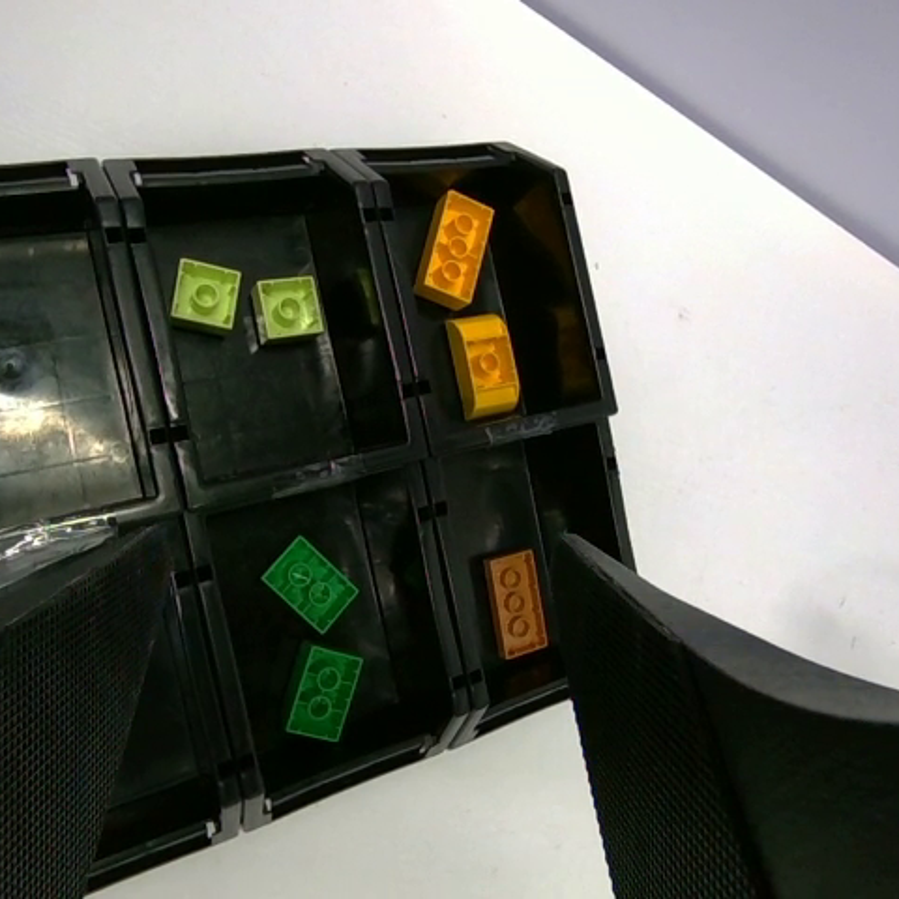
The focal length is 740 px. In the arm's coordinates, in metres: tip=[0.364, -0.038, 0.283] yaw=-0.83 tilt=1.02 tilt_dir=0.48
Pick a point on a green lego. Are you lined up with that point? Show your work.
Green lego: pixel (302, 575)
Where the gripper would land, going straight down: (207, 525)
Offset right in the picture ~ 0.060 m
Offset up in the picture ~ -0.028 m
Picture right, in the arm's axes = (cos(yaw), sin(yaw)) = (cos(-0.83), sin(-0.83)) = (0.675, -0.738)
Picture up, in the arm's axes = (-sin(yaw), cos(yaw)) = (0.738, 0.675)
Move = offset right * picture right + offset up * picture up = 0.060 * (0.675, -0.738) + (-0.028) * (0.738, 0.675) = (0.020, -0.063) m
Target = tip + move = (0.364, -0.038) + (0.020, -0.063) = (0.384, -0.101) m
Length of the move = sqrt(0.020**2 + (-0.063)**2) = 0.066 m
Lined up (within 0.02 m)? 0.066 >= 0.02, so no
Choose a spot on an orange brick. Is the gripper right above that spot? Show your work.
Orange brick: pixel (519, 617)
Where the gripper would land, going straight down: (207, 525)
Offset right in the picture ~ 0.204 m
Offset up in the picture ~ -0.057 m
Picture right, in the arm's axes = (cos(yaw), sin(yaw)) = (cos(-0.83), sin(-0.83)) = (0.675, -0.738)
Picture up, in the arm's axes = (-sin(yaw), cos(yaw)) = (0.738, 0.675)
Move = offset right * picture right + offset up * picture up = 0.204 * (0.675, -0.738) + (-0.057) * (0.738, 0.675) = (0.096, -0.189) m
Target = tip + move = (0.364, -0.038) + (0.096, -0.189) = (0.460, -0.227) m
Length of the move = sqrt(0.096**2 + (-0.189)**2) = 0.212 m
Lined up (within 0.02 m)? 0.212 >= 0.02, so no
